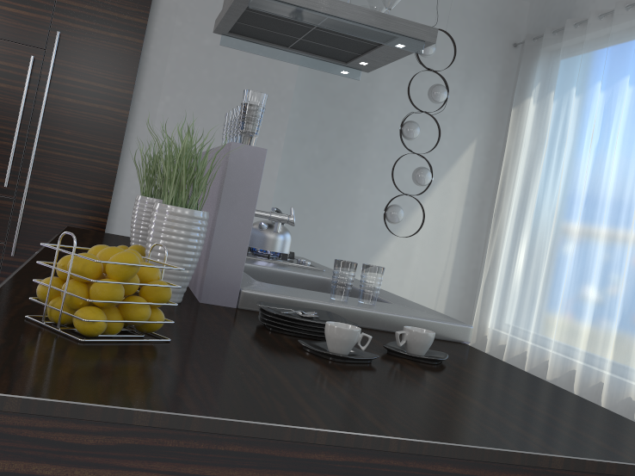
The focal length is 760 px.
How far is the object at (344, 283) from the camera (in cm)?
229.7
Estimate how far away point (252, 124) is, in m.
2.143
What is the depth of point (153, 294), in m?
1.419
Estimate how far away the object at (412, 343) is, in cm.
184.7
